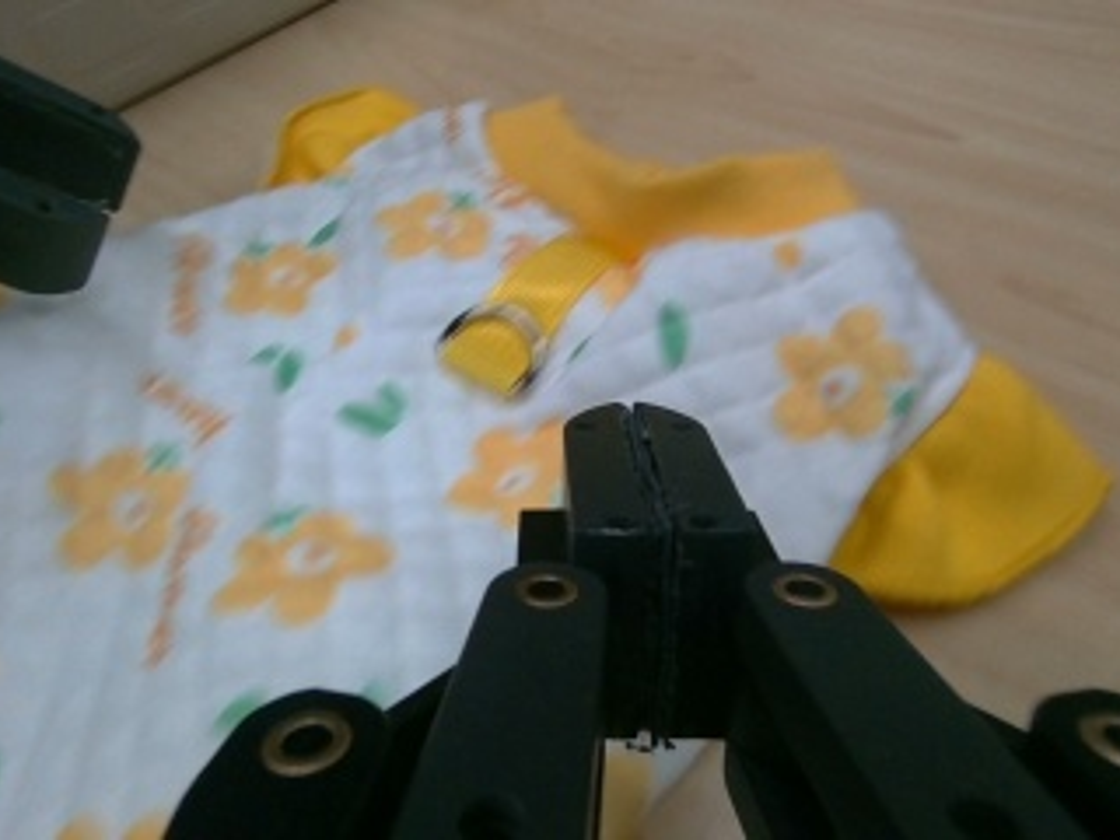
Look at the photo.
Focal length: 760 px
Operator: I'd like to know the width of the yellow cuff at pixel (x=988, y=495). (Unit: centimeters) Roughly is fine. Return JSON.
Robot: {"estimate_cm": 3}
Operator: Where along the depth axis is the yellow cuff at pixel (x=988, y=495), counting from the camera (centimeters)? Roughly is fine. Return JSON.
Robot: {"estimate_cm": 14}
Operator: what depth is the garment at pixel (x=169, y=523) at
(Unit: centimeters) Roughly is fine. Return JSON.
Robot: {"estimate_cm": 15}
